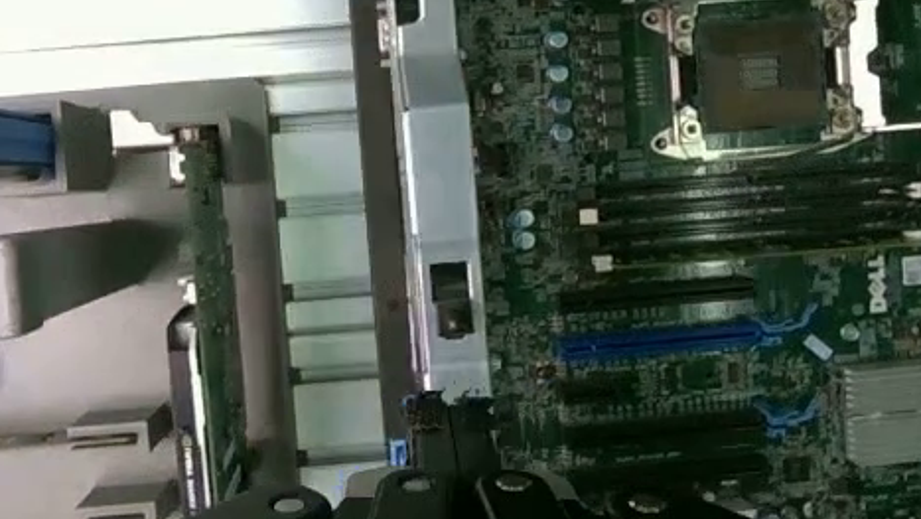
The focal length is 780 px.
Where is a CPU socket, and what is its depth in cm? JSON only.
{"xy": [758, 62], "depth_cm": 34.8}
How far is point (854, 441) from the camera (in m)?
0.348
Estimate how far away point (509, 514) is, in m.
0.101
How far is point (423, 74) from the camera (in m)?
0.207
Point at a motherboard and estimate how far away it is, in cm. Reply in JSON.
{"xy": [754, 125], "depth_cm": 34.9}
